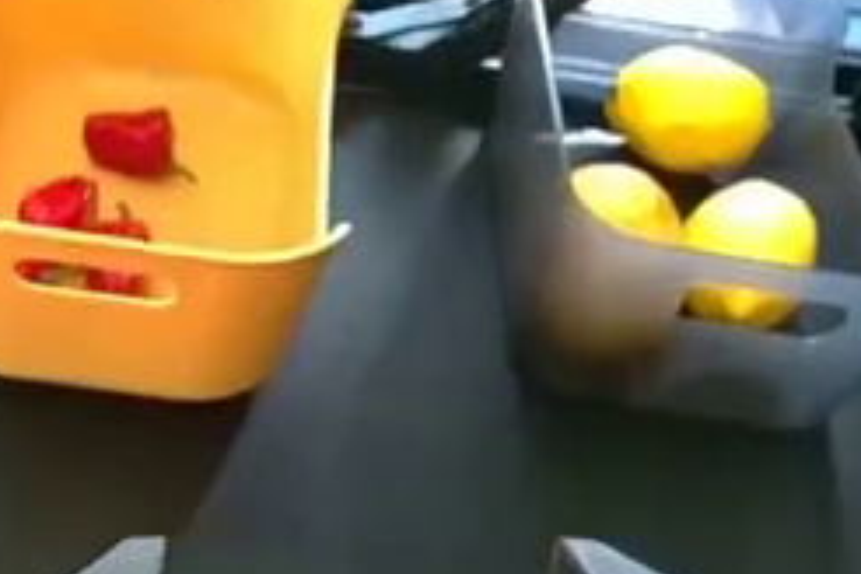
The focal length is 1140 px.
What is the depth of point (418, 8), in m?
0.513
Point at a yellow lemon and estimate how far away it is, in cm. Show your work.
Location: (687, 106)
Endpoints: (619, 75), (757, 144)
Span in pixels = sqrt((757 - 619)**2 + (144 - 75)**2) = 154 px
Actual span ~ 6.3 cm
Depth = focal length * actual span / span in pixels = 1140 * 6.3 / 154 = 46.6 cm
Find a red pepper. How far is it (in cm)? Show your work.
Location: (127, 134)
Endpoints: (85, 143), (173, 143)
Span in pixels = 173 - 85 = 88 px
Actual span ~ 3.4 cm
Depth = focal length * actual span / span in pixels = 1140 * 3.4 / 88 = 44.0 cm
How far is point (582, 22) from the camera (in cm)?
50.7
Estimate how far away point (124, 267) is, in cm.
31.6
